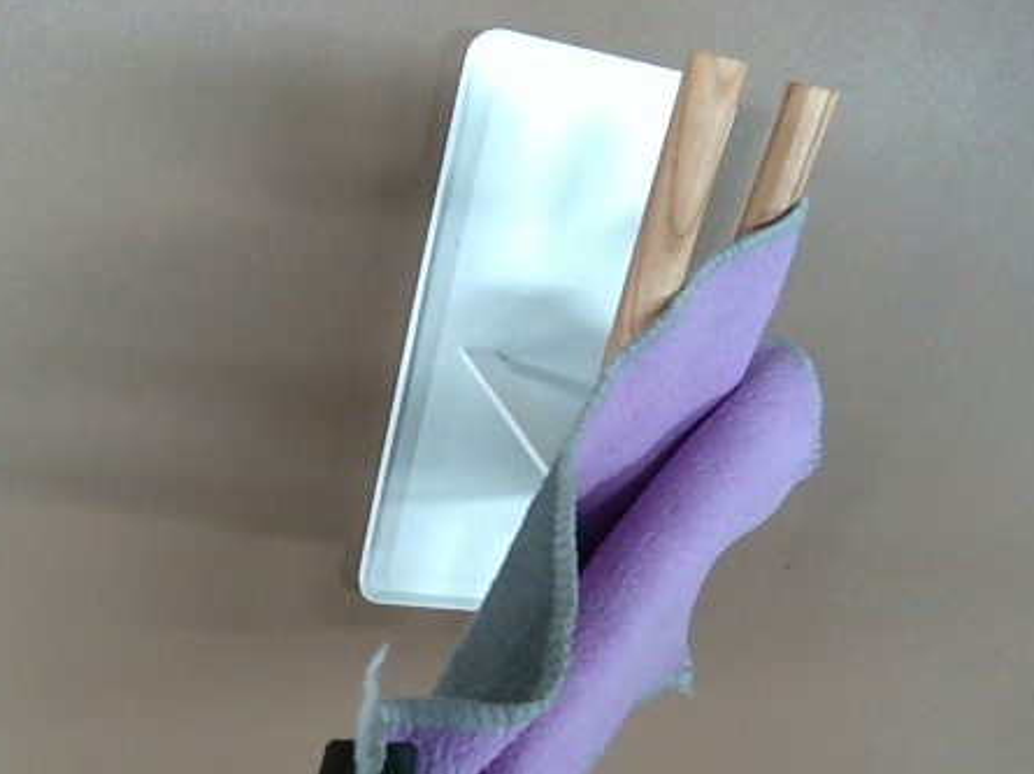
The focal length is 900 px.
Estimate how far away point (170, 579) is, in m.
0.40
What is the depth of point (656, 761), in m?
0.50
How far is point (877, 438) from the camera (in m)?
0.43
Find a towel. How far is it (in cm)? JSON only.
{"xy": [661, 547], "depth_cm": 26.5}
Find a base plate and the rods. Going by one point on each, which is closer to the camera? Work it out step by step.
Base plate: pixel (489, 338), depth: about 37.1 cm
Rods: pixel (679, 210), depth: about 22.9 cm
Comparison: 22.9 < 37.1
Closer: rods
